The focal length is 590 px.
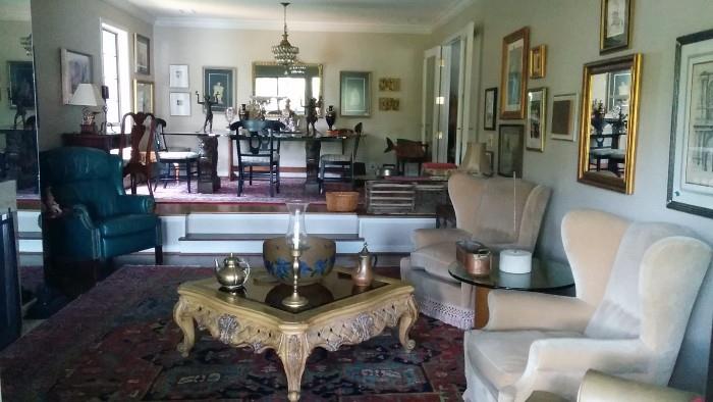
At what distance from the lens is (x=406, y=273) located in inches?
157

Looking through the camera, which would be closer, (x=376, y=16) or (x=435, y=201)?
(x=435, y=201)

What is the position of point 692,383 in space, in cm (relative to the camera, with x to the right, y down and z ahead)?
(135, 73, 236)

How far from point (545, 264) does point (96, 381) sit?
245 centimetres

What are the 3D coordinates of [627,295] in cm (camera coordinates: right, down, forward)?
(107, 37, 230)

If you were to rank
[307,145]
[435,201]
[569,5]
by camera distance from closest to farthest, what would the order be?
1. [569,5]
2. [435,201]
3. [307,145]

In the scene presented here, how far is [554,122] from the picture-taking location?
3938 millimetres

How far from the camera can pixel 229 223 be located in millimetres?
5594

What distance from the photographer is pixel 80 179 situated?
4.89 meters

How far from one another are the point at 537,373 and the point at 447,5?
617 centimetres

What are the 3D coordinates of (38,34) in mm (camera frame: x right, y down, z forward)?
(-2993, -1566, 5512)

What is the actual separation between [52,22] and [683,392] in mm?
6131

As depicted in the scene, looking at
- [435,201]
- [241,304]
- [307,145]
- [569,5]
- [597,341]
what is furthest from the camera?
[307,145]

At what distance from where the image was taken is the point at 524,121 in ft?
15.1

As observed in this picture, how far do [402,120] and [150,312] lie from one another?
21.2 ft

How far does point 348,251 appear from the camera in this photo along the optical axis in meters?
5.43

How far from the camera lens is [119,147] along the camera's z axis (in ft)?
20.3

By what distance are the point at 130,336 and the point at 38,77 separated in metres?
3.32

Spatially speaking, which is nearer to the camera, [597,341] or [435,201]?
[597,341]

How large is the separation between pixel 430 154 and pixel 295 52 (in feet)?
7.76

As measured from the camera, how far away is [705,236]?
7.56 ft

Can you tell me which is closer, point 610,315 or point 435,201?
point 610,315

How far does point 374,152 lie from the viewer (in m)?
9.57
